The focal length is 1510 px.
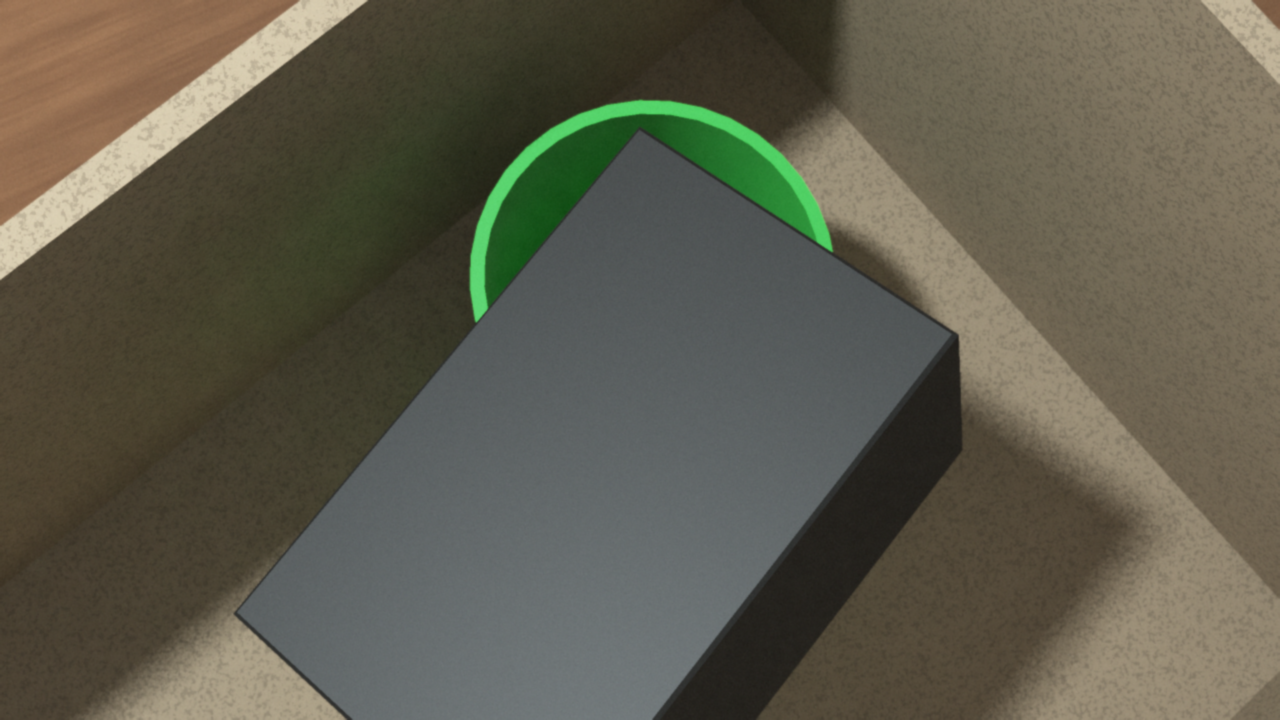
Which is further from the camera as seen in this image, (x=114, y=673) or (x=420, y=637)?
(x=114, y=673)

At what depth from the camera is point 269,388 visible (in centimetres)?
41.6

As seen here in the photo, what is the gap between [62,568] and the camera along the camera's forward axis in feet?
1.327

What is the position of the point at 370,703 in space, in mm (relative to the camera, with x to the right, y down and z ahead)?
(-43, 55, 240)

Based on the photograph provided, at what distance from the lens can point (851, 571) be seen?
0.930 feet

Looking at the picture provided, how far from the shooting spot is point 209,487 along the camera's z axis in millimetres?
411

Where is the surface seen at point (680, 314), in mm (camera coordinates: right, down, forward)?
(7, -8, 251)

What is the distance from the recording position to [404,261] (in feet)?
1.386

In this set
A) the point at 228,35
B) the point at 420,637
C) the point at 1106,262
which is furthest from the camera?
the point at 228,35

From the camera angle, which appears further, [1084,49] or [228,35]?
[228,35]

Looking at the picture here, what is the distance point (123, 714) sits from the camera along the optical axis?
39.9cm

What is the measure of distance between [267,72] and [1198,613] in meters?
0.299

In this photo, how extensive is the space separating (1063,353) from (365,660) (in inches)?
10.02

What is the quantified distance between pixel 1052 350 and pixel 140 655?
0.266 m

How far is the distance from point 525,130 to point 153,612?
16.3 cm

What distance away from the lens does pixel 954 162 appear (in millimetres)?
402

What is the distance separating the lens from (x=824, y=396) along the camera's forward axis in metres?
0.241

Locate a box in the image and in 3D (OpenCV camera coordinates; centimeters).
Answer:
(626, 474), at (-0.2, 1.8, 24.4)
